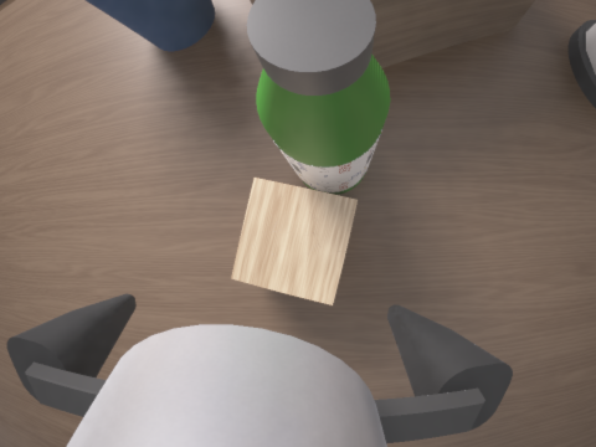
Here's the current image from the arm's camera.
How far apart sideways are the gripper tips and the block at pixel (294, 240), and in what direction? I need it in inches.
0.6 inches right
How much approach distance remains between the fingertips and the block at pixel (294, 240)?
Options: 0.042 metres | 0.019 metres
0.042 metres
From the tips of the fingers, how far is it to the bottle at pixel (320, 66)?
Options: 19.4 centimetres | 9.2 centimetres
9.2 centimetres
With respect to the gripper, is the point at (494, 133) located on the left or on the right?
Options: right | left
right
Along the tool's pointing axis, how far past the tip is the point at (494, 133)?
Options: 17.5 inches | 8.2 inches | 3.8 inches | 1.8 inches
3.8 inches
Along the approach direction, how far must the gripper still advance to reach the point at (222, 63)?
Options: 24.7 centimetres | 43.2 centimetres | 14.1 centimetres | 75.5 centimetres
14.1 centimetres
